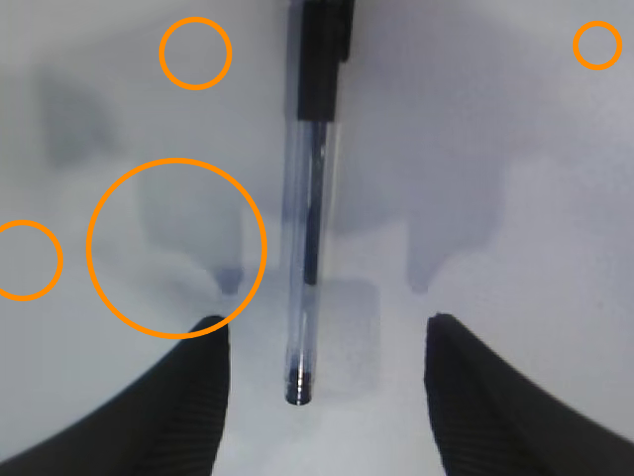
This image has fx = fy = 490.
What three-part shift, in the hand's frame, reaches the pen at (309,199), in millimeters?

5 mm left, 30 mm up and 29 mm forward

